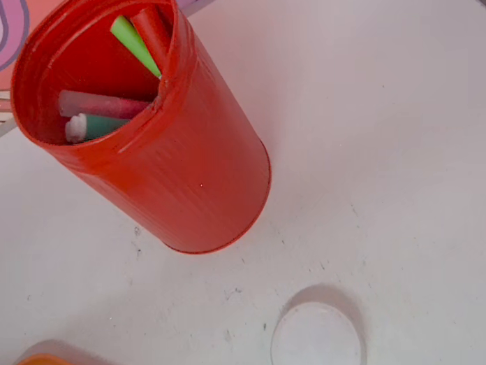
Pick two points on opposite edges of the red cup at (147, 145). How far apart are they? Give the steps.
Physical size ≈ 17.7 cm
Endpoints: (61, 5), (211, 250)
Size in the image = √((211 − 61)² + (250 − 5)²) = 287 px
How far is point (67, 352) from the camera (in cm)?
34.6
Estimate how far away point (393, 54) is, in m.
0.371
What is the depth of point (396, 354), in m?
0.273
